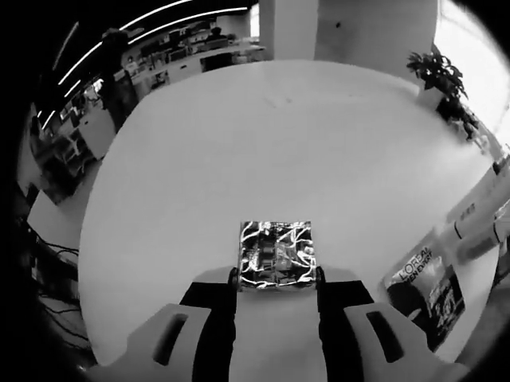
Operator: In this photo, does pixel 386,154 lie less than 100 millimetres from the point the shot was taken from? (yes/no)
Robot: no
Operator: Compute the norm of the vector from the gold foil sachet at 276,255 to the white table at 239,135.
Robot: Going straight from the gold foil sachet at 276,255 to the white table at 239,135 covers 197 millimetres.
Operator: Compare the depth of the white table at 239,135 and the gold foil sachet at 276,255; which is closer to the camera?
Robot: Of the two, the white table at 239,135 and the gold foil sachet at 276,255, the one nearest the camera is the gold foil sachet.
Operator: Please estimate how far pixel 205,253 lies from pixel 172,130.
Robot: From pixel 205,253 to pixel 172,130 it is 268 millimetres.
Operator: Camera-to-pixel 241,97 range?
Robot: Pixel 241,97 sits 349 millimetres from the camera.
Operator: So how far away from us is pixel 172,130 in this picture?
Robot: The camera's distance to pixel 172,130 comes out to 280 millimetres.
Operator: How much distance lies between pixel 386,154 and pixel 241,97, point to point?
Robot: The real-world distance between pixel 386,154 and pixel 241,97 is approximately 333 millimetres.
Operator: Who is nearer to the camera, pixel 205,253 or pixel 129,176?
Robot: Pixel 205,253 and pixel 129,176 differ in depth, and the closer of them is pixel 205,253.
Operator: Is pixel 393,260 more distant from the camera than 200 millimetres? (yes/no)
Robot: no
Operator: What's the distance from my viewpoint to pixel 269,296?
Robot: Pixel 269,296 appears at a camera distance of 126 millimetres.
